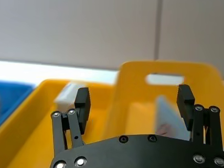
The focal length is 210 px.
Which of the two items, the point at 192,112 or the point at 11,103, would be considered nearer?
the point at 192,112

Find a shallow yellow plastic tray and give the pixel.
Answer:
(26, 122)

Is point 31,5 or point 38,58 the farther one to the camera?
point 38,58

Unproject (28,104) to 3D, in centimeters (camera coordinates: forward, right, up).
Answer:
(40.8, -15.8, -3.9)

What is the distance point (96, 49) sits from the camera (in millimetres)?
578

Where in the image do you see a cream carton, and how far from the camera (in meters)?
[66,94], 0.342 meters

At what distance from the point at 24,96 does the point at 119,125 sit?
0.197 meters

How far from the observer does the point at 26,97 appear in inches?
16.45

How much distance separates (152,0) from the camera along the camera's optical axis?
0.448m

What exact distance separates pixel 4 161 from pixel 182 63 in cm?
36.8

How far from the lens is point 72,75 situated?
60.9 centimetres

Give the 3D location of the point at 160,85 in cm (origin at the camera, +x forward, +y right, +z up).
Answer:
(44.6, 10.6, -0.3)

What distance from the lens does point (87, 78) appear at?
0.599 meters

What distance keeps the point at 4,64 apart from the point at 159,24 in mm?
494

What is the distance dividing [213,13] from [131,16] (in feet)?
0.606

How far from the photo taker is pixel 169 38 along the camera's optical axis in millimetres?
494

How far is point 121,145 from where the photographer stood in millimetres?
117

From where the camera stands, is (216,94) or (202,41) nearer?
(216,94)

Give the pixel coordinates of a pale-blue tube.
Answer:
(167, 119)

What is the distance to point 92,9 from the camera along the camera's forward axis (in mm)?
501
